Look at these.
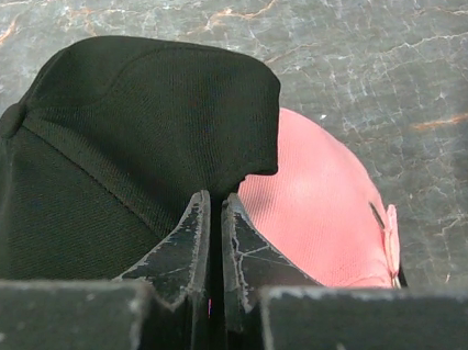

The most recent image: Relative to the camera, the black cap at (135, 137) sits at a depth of 16.7 cm.
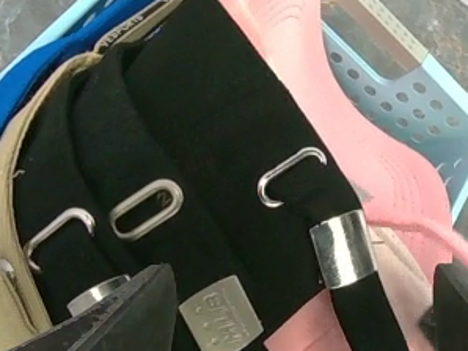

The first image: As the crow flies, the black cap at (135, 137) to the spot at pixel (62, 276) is 5.8 cm.
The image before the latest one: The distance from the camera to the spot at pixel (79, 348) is 3.1 cm.
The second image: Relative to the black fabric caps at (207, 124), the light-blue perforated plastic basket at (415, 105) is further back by 17.8 cm.
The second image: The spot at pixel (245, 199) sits 18.2 cm from the camera.
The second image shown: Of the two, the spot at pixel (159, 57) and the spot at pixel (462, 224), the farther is the spot at pixel (462, 224).
